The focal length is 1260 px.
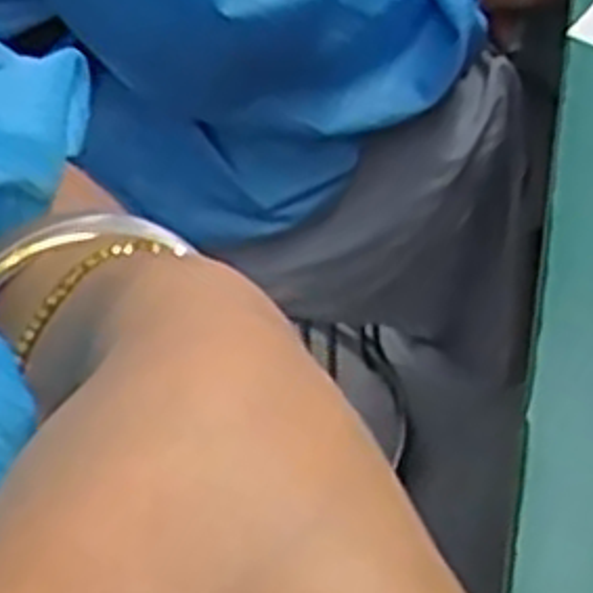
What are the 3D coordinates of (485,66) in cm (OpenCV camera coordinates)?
(12.2, -15.0, 80.9)

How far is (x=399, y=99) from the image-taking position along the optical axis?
76.1 centimetres

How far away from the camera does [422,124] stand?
2.668 feet

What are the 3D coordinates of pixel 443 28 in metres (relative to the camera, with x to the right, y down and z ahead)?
(0.085, -0.156, 0.727)

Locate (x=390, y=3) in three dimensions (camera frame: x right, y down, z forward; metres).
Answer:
(0.053, -0.165, 0.705)

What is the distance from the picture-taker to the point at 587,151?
55.0 centimetres

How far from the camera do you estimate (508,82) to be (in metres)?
0.824

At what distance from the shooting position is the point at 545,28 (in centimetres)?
78.4

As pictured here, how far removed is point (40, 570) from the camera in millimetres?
134

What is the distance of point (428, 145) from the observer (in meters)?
0.818

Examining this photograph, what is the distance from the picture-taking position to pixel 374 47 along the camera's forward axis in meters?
0.712

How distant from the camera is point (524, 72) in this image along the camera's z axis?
818 millimetres
